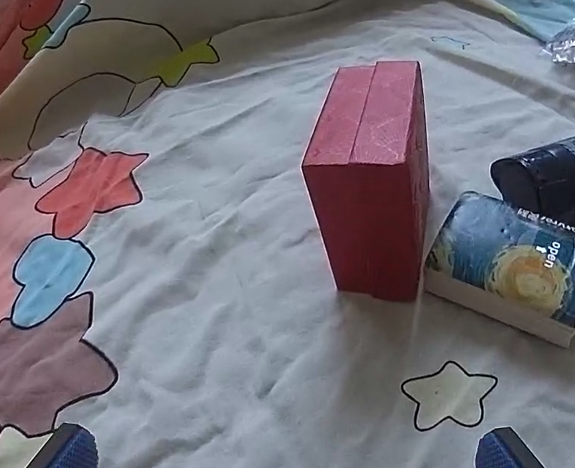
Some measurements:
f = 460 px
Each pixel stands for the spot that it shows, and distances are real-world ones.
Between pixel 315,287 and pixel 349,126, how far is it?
2.8 in
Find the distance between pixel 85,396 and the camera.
6.8 in
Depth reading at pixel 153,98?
12.9 in
